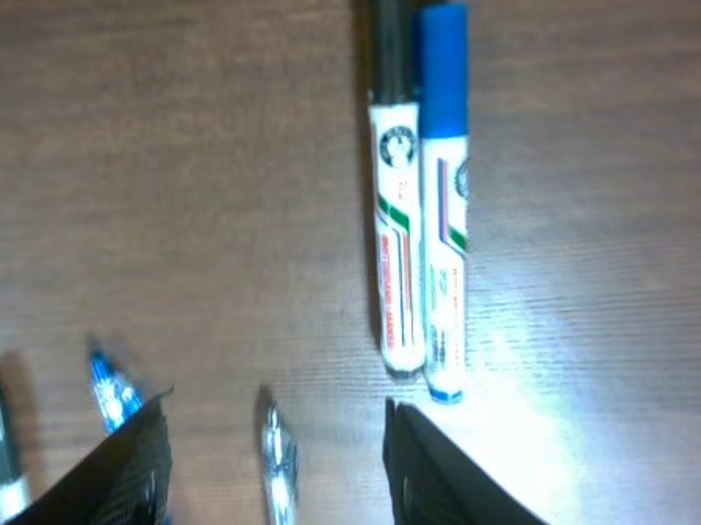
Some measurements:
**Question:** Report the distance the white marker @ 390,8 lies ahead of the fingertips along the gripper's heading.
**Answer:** 3.5 inches or so.

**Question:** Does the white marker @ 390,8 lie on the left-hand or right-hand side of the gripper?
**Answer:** Looks like right.

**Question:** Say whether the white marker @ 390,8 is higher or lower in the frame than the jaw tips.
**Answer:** The white marker @ 390,8 is higher in the frame.

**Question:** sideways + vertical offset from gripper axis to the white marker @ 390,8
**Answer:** It's 1.2 inches right and 2.8 inches up.

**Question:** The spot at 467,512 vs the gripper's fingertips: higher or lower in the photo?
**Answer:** In the photo, the spot at 467,512 appears lower than the gripper's fingertips.

